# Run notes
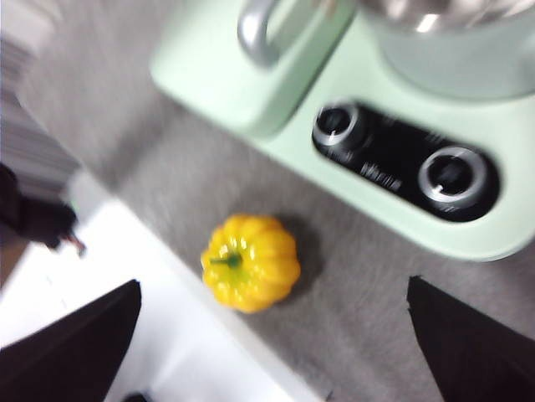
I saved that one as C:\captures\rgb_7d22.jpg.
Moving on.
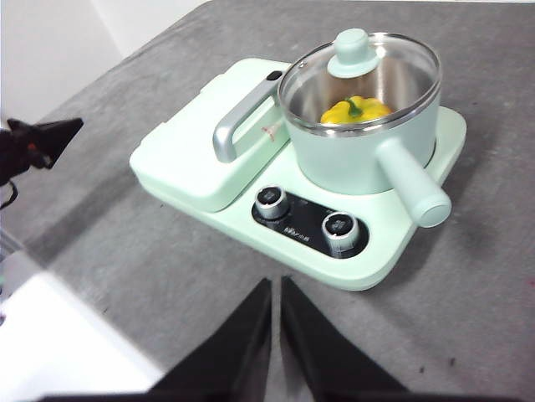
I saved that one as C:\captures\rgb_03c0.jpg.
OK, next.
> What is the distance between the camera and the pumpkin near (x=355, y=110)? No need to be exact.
roughly 0.39 m
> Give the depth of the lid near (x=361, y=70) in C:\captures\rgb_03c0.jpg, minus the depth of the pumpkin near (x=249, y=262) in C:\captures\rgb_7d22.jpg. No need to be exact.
0.06 m
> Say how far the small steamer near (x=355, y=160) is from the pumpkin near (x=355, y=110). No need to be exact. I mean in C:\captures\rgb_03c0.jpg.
roughly 0.07 m
